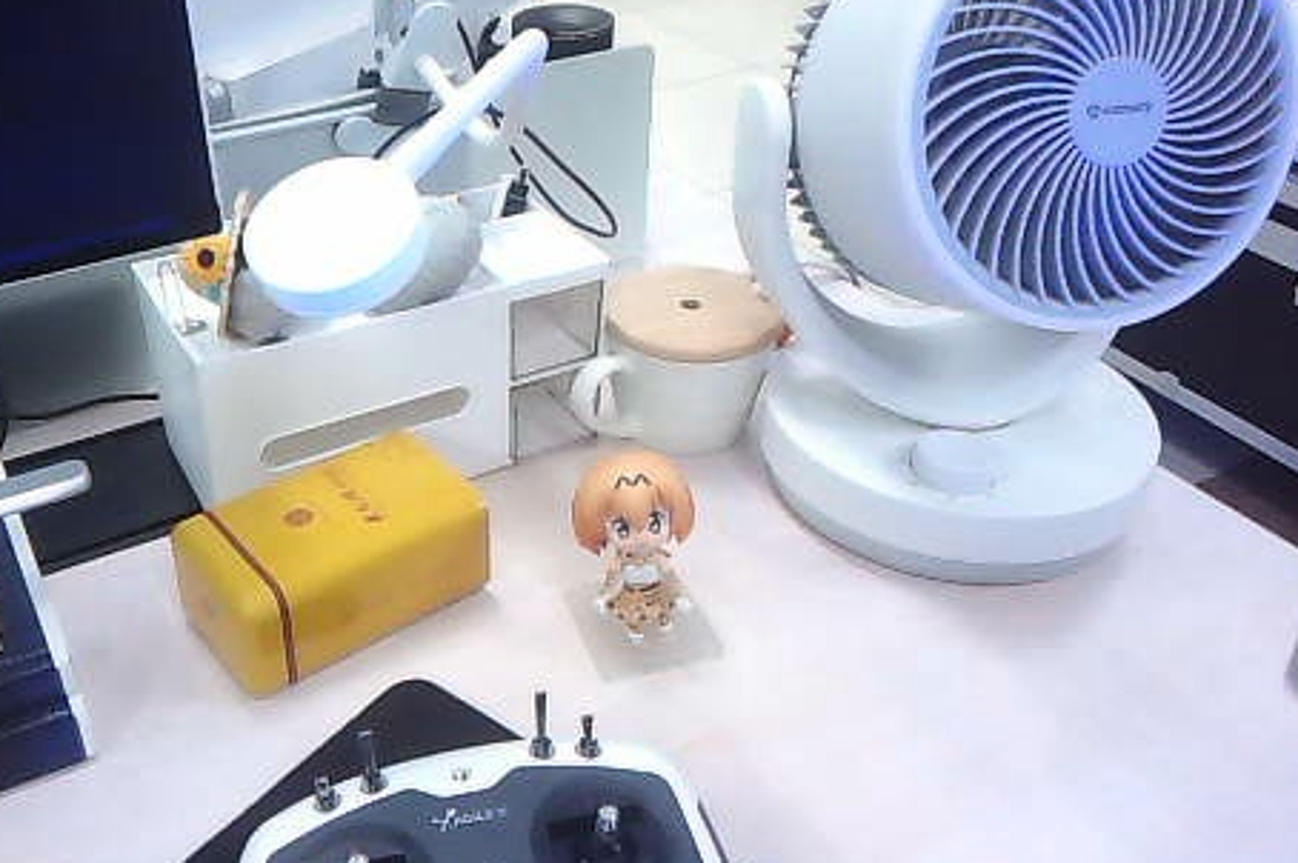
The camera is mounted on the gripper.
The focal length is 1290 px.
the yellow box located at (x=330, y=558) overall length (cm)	15.0
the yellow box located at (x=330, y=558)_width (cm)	9.0
